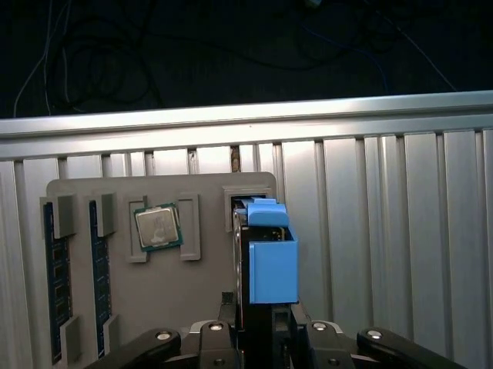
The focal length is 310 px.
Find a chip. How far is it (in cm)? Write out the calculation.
Location: (158, 222)
Opposite edges: (154, 206), (162, 247)
Apparent size = √((162 − 154)² + (247 − 206)²) = 42 px
Actual size ≈ 3.7 cm
Depth = focal length × actual size ÷ apparent size = 310 × 3.7 ÷ 42 = 27.3 cm
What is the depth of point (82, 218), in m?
0.274
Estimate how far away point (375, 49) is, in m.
1.099
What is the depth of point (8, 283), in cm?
27.9
